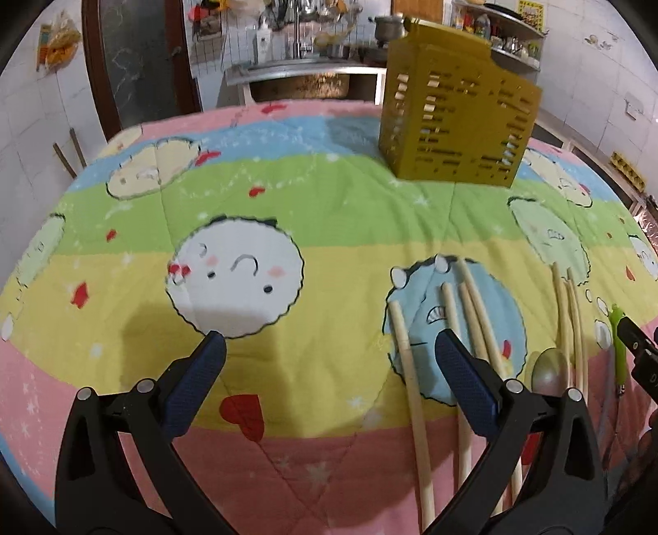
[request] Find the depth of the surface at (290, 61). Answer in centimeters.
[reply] 96.5 cm
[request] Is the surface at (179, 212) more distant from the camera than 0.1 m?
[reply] yes
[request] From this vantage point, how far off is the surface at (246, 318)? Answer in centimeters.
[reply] 13.1 cm
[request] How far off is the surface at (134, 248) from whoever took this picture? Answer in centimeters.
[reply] 15.9 cm
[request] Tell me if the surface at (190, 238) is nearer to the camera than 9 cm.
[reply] no
